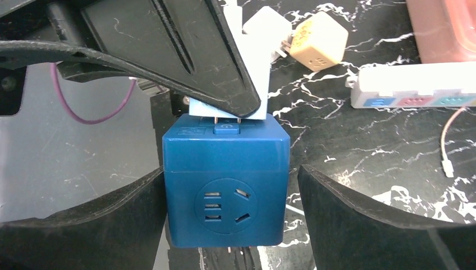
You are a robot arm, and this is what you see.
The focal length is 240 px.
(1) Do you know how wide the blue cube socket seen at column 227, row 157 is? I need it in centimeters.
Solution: Approx. 5.7 centimeters.
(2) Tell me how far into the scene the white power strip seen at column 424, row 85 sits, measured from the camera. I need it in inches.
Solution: Approx. 10.8 inches.
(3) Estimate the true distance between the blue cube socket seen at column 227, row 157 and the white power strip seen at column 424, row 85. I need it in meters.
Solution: Approx. 0.282 meters.
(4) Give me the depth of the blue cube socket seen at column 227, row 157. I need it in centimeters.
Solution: Approx. 11.0 centimeters.
